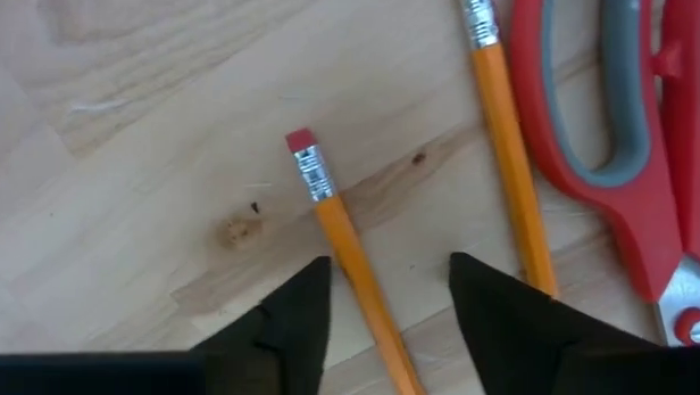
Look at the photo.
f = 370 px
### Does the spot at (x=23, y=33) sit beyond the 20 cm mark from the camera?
no

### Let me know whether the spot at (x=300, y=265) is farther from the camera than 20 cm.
no

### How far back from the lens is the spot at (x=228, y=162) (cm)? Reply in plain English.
Its depth is about 9.8 cm.

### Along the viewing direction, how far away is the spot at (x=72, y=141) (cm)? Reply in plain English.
9.7 cm from the camera.

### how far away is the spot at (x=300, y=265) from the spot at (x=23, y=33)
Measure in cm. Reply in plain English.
It's about 9.0 cm.

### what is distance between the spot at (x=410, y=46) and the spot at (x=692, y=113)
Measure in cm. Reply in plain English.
Estimated: 6.7 cm.

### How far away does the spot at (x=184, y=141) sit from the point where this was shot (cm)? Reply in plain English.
9.7 cm or so.

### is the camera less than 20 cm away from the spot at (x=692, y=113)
yes

